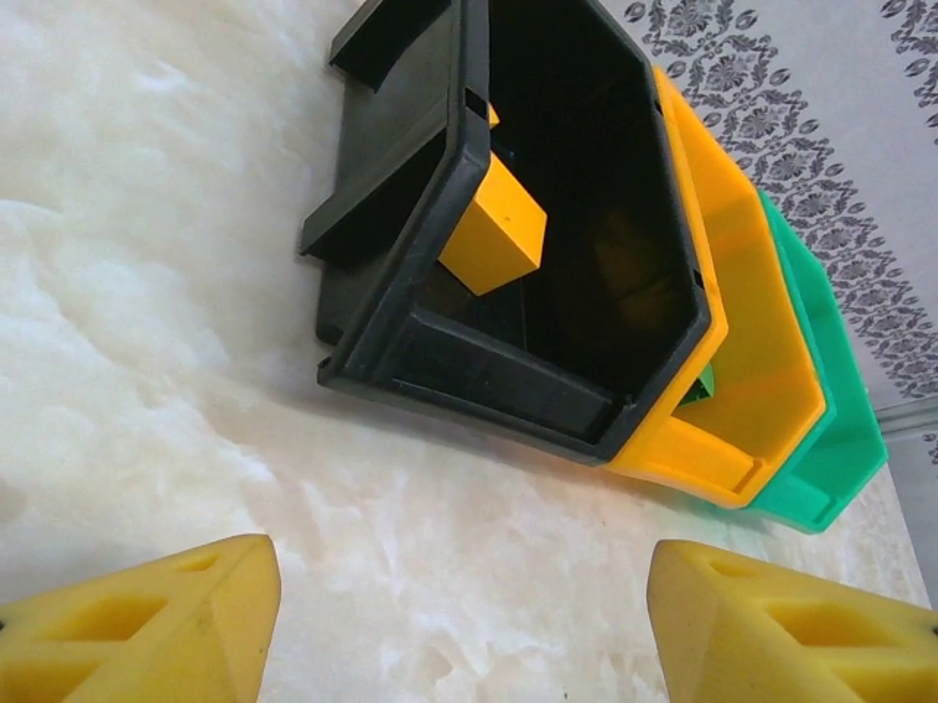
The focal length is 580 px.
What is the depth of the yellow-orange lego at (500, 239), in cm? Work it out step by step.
Actual size ~ 4.5 cm
Edge pixels: (473, 292), (526, 189)
Apparent size = sqrt((526 - 473)**2 + (292 - 189)**2) = 116 px
Distance from the camera = focal length * actual size / apparent size = 580 * 4.5 / 116 = 22.5 cm
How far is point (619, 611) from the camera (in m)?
0.242
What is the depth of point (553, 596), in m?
0.216
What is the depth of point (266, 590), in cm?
8.9
